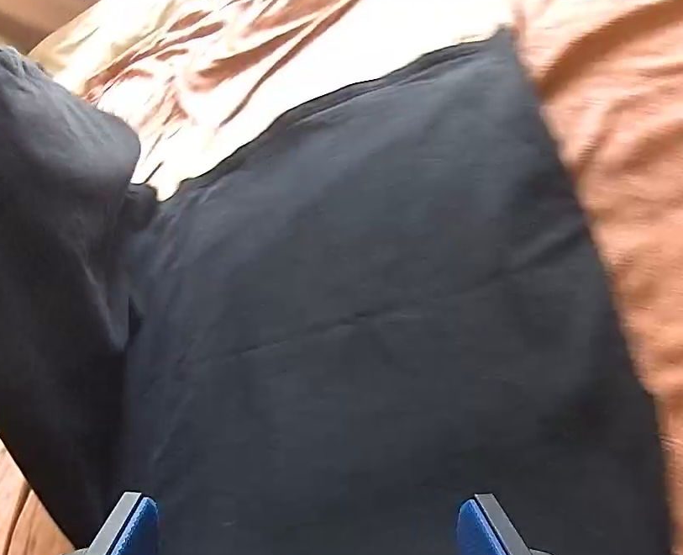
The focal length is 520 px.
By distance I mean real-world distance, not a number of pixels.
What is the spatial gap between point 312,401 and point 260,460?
0.037 m

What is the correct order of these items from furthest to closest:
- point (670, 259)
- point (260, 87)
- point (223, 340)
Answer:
1. point (260, 87)
2. point (223, 340)
3. point (670, 259)

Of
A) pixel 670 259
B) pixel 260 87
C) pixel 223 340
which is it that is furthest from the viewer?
pixel 260 87

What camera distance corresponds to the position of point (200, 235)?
362 mm

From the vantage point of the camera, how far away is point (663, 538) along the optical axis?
0.457ft

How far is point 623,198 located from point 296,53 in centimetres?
40.3

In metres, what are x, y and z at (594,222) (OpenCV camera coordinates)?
(0.115, -0.029, 0.223)

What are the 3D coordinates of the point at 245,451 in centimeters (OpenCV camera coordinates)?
(-4.6, 8.2, 24.1)

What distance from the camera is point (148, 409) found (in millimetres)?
298

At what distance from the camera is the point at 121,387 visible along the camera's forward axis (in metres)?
0.315

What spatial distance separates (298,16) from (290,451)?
530mm

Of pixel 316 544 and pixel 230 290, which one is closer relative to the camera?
pixel 316 544

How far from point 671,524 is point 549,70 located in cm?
25.9

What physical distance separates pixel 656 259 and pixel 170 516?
265mm

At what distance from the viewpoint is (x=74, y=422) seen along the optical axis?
280 mm

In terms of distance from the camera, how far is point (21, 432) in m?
0.257

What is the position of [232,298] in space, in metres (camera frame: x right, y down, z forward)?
(-0.063, 0.011, 0.305)

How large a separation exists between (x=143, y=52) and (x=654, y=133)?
0.843 m

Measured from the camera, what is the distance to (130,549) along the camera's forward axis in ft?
0.290

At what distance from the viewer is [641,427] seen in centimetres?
16.4

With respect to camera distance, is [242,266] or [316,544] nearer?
[316,544]

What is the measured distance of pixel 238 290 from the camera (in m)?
0.306
